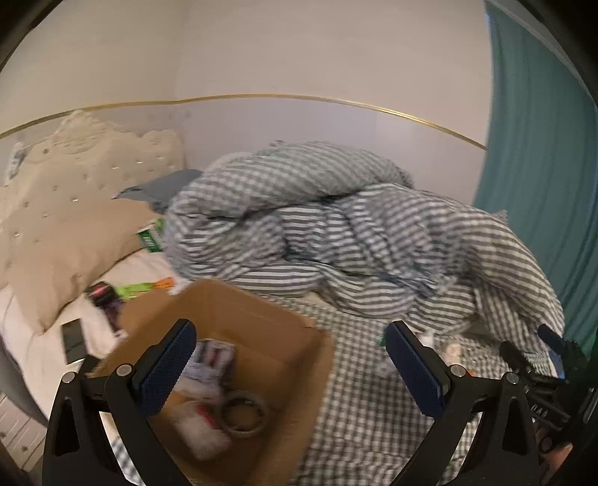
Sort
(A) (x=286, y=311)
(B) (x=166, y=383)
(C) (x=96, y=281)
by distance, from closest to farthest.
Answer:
(B) (x=166, y=383)
(A) (x=286, y=311)
(C) (x=96, y=281)

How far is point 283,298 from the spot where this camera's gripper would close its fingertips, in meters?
0.451

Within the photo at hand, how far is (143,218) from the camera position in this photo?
0.715 m

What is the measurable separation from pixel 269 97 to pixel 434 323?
136.9 centimetres

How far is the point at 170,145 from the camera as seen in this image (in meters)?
1.278

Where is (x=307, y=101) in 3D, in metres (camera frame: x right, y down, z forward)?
(0.095, -0.870, 1.089)

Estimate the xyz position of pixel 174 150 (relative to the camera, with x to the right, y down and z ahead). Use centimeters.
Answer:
(-79.4, -72.8, 131.9)

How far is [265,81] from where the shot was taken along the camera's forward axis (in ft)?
3.527

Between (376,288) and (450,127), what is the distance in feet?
3.675

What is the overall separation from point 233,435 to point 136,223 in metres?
0.730

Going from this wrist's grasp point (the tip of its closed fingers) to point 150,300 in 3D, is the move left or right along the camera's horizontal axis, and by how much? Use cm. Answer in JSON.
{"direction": "left", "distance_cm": 21.7}

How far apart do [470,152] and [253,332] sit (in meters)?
1.444

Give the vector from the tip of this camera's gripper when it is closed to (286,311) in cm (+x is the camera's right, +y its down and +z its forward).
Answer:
(-0.7, 5.3, 22.9)

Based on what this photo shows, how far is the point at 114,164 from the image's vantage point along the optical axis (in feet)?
2.897

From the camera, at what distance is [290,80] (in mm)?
1041

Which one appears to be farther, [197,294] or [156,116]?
[156,116]

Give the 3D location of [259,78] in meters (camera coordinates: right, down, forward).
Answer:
(-0.185, -1.062, 1.072)

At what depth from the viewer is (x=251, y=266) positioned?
22.41 inches

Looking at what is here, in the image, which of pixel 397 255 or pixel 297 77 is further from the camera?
pixel 297 77

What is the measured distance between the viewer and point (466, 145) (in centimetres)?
92.6

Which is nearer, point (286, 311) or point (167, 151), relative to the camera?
point (286, 311)

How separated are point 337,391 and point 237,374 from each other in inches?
7.60

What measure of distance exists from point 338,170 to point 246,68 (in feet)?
3.841

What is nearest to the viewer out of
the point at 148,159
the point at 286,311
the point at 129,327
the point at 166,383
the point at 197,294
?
the point at 166,383

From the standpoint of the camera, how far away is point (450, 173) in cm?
104.5

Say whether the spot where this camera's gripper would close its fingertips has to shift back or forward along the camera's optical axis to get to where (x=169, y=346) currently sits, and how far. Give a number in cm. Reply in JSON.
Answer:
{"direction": "back", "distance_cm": 4.5}

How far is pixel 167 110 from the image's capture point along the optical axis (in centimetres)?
120.6
